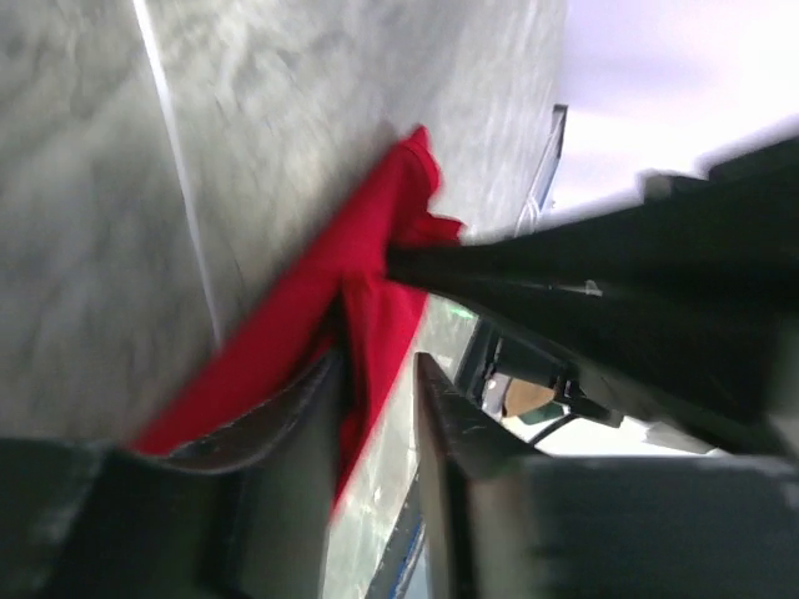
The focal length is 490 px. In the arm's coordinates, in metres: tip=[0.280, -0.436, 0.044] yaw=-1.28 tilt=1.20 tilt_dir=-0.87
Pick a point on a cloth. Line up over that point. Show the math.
Cloth: at (290, 331)
Where the gripper would land: (364, 356)
Gap right in the image ≈ -0.021 m
Gap up in the image ≈ 0.019 m
Image right, in the arm's axes = (cos(yaw), sin(yaw)) = (cos(-1.28), sin(-1.28)) = (0.287, -0.958)
Image up, in the arm's axes = (-sin(yaw), cos(yaw)) = (0.958, 0.287)
Move = gap right × image right + gap up × image up = -0.021 × (0.287, -0.958) + 0.019 × (0.958, 0.287) = (0.012, 0.026) m
Target = tip + move = (0.280, -0.436) + (0.012, 0.026) = (0.292, -0.410) m
Distance to move = √(0.012² + 0.026²) = 0.029 m
Lined up to begin with (within 0.02 m)? 0.029 ≥ 0.02, so no
